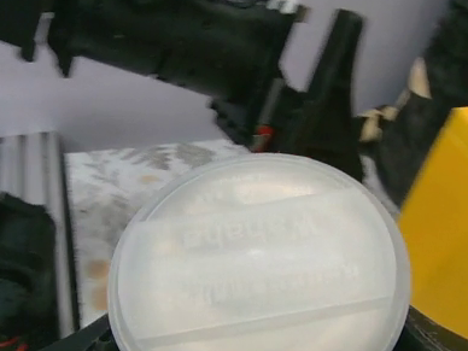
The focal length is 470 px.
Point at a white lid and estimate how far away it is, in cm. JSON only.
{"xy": [258, 298], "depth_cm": 9.5}
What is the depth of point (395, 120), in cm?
67.8
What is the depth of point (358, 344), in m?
0.091
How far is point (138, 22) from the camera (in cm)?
24.9
